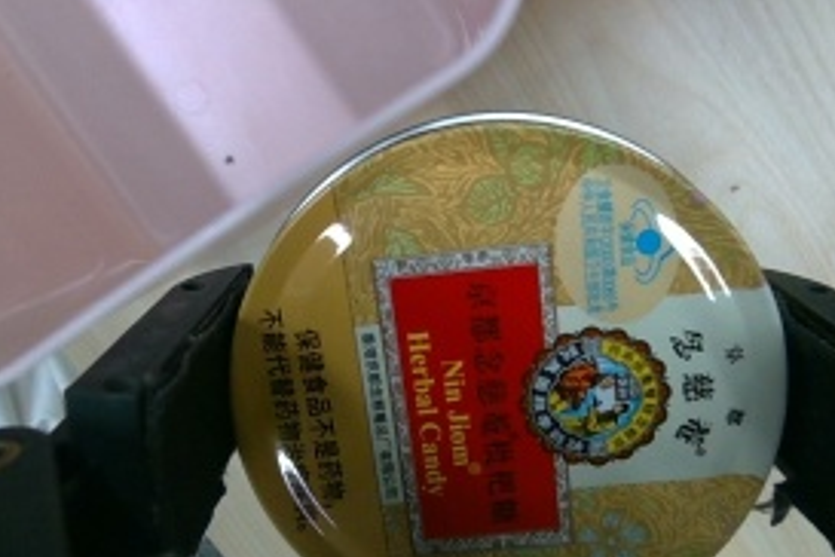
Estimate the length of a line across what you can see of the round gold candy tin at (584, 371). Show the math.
Actual size ≈ 6.0 cm
Edges: (237, 371), (784, 371)
Size in pixels = 784 - 237 = 547 px
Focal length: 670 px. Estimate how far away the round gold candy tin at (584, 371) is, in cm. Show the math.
Depth = focal length × actual size / size in pixels = 670 × 6.0 / 547 = 7.3 cm
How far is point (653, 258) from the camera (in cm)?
6.9
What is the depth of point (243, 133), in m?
0.246
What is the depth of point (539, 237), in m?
0.069
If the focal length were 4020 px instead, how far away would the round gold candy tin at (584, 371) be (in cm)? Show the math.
Depth = focal length × actual size / size in pixels = 4020 × 6.0 / 547 = 44.1 cm
